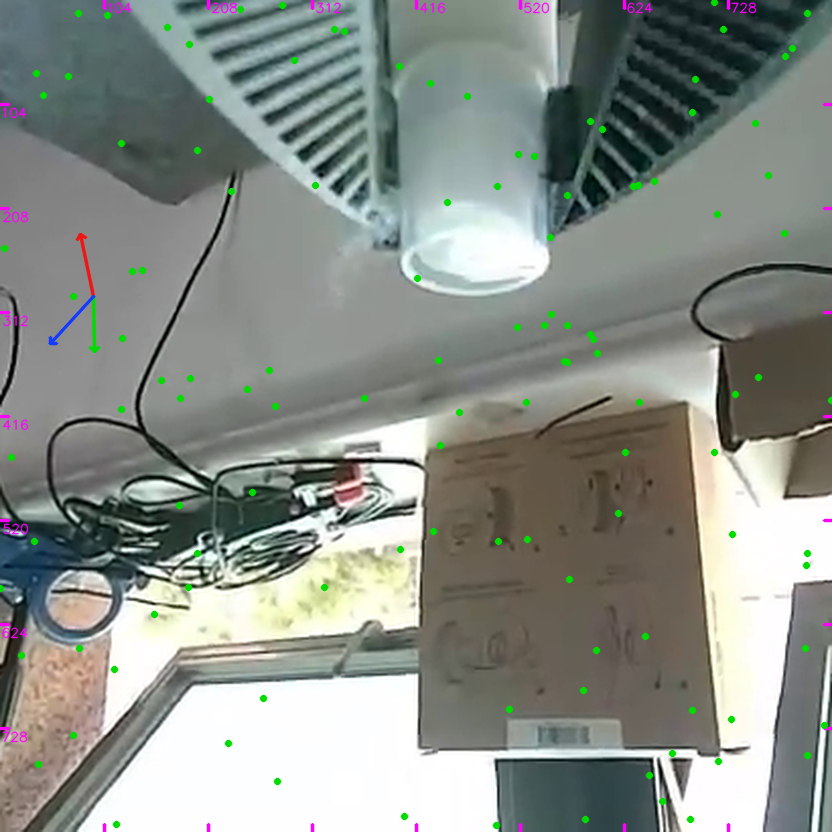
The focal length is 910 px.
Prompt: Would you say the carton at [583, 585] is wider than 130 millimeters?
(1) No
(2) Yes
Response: (2)

